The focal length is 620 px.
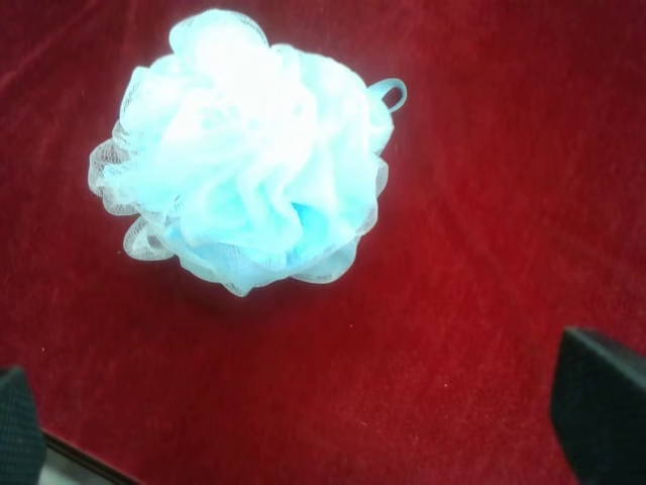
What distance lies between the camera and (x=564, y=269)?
342 millimetres

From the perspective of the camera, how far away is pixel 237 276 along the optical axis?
296mm

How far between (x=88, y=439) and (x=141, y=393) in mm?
35

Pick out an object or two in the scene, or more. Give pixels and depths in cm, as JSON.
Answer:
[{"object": "pale blue puff", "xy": [242, 151], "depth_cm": 26.9}]

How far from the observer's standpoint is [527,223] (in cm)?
35.3

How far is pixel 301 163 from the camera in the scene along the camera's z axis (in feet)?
0.898

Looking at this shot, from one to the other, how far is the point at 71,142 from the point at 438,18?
0.823 ft

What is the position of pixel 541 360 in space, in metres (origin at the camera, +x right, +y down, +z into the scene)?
(0.111, 0.055, 0.326)

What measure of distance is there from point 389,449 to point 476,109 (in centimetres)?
20.8

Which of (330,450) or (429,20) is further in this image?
(429,20)

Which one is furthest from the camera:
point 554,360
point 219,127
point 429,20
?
point 429,20

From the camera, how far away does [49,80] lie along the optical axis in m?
0.419

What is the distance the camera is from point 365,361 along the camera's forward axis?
334 mm

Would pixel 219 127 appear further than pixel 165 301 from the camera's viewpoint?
No

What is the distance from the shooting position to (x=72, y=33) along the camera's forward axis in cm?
43.0

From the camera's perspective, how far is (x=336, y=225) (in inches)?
11.73

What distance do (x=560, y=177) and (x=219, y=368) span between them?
0.223 meters

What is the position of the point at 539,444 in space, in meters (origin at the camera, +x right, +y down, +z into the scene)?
(0.105, 0.094, 0.312)
